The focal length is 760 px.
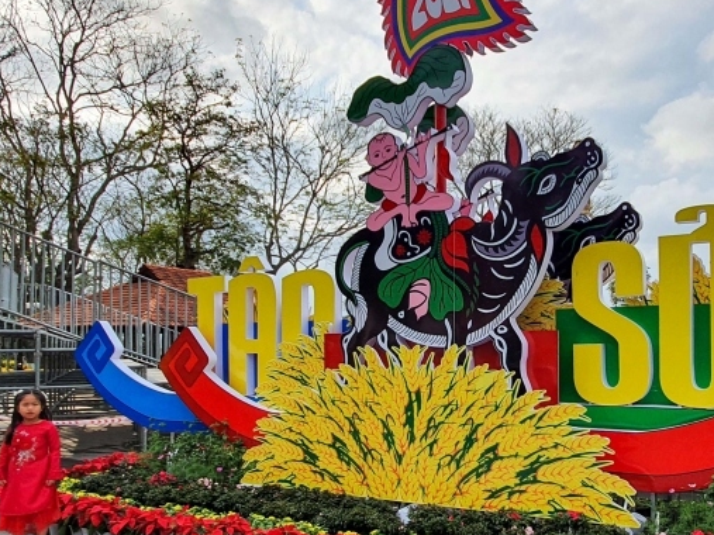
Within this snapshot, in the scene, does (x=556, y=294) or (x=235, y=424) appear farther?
(x=235, y=424)

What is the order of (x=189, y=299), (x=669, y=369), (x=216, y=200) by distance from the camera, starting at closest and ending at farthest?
(x=669, y=369), (x=189, y=299), (x=216, y=200)

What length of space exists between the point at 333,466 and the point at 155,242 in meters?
17.7

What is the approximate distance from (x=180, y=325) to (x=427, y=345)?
6.35 m

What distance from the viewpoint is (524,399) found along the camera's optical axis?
4941mm

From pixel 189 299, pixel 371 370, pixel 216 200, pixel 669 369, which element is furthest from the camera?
pixel 216 200

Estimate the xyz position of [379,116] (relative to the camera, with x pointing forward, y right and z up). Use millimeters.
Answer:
(5987, 205, 1197)

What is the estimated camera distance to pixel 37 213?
2041 centimetres

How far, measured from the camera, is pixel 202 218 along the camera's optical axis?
21627mm

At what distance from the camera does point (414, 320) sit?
18.6 feet

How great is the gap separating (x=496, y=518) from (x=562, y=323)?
1446 mm

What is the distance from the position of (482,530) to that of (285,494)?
1.75m

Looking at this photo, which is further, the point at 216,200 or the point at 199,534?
the point at 216,200

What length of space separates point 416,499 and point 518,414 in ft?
3.18

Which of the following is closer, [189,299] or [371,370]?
[371,370]

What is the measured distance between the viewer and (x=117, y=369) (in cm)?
729

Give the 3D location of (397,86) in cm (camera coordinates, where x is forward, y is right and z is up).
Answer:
(585, 34, 140)

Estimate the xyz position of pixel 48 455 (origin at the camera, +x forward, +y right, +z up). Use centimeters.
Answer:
(575, -216, -134)

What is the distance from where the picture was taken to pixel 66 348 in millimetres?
9395

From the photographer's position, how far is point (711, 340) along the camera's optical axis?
4.50 metres

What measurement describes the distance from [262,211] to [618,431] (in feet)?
57.3

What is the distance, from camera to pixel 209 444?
7051mm

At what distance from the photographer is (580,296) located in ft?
16.5
